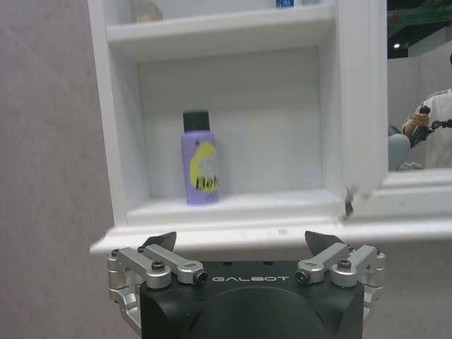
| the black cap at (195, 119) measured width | 3 centimeters |
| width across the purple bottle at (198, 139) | 4 centimeters |
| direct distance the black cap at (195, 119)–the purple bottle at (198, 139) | 3 centimeters |
